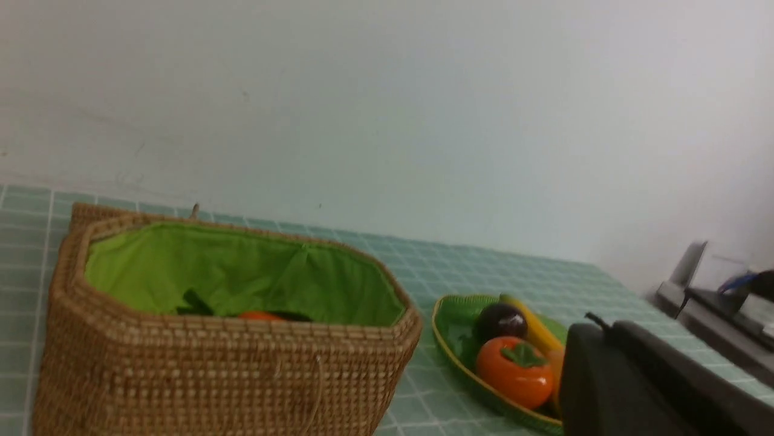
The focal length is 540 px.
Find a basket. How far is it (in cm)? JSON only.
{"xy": [229, 375], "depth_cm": 35.4}
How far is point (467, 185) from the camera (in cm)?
97.7
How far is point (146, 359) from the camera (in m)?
0.326
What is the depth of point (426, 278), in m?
0.845
